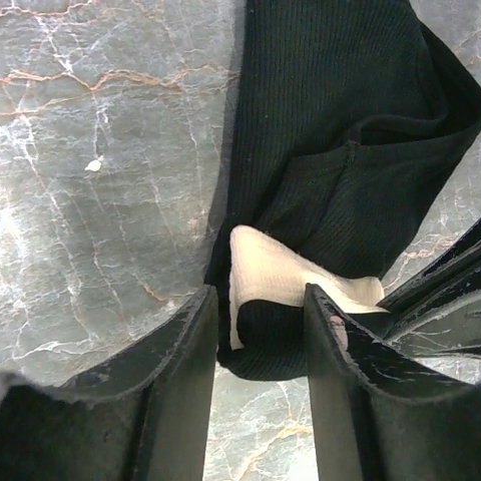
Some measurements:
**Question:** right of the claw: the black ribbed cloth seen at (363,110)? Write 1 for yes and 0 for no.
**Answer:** 1

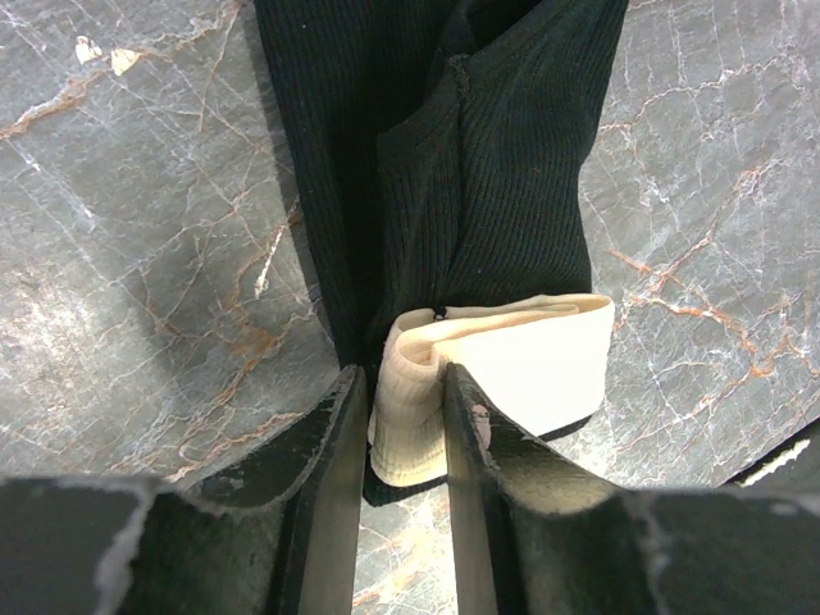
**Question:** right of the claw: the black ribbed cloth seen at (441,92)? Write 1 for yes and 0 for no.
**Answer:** 1

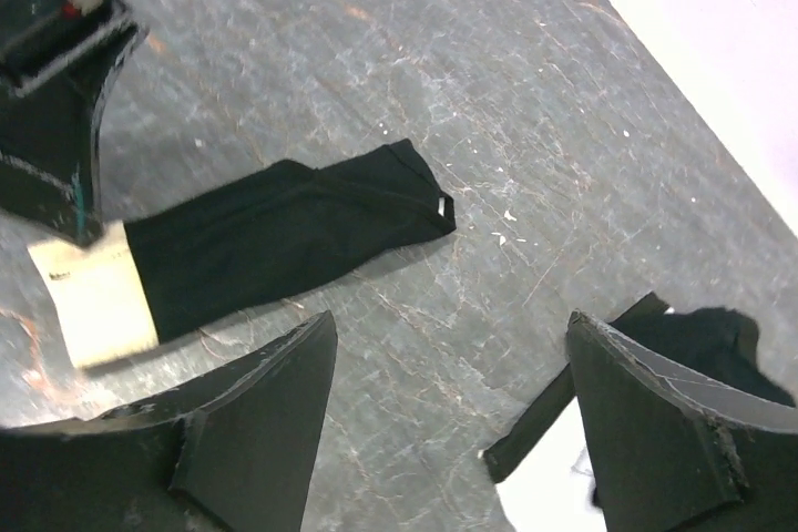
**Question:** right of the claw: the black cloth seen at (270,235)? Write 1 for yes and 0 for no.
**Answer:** 0

